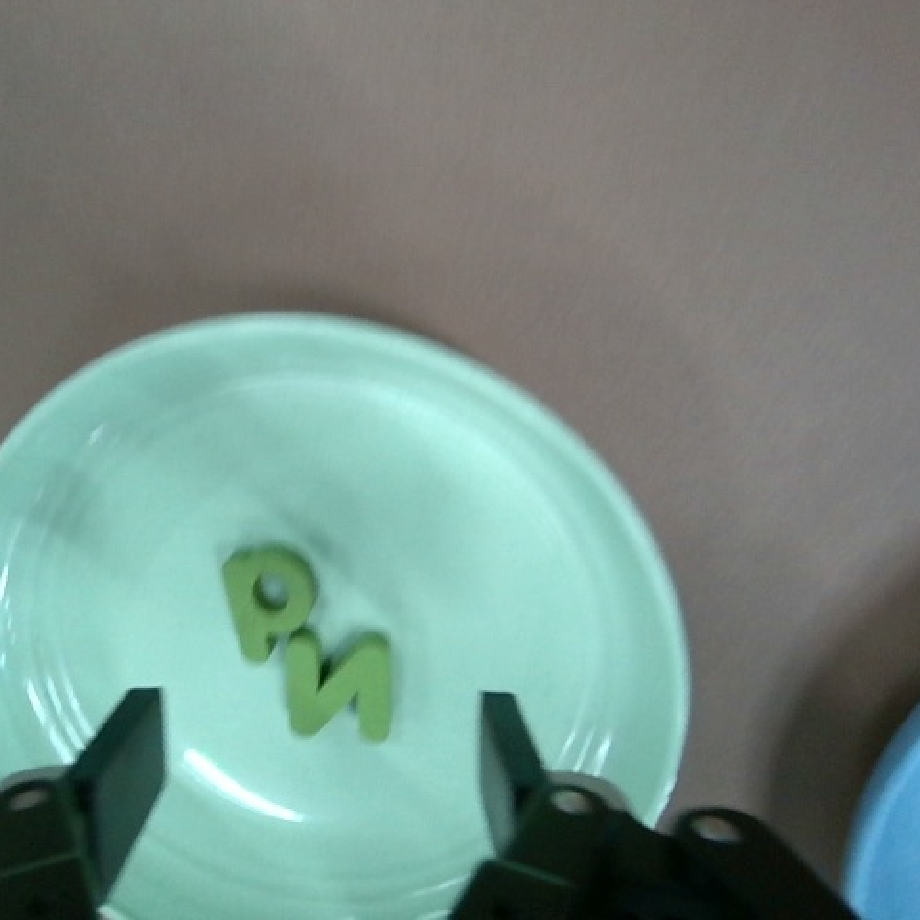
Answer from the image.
Query: Between saying the green letter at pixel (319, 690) is on the photo's right and saying it is on the photo's left, which is accurate, the first or the second?
Result: the second
Query: Does the green letter lie within pixel columns width / 2 to width?
Result: no
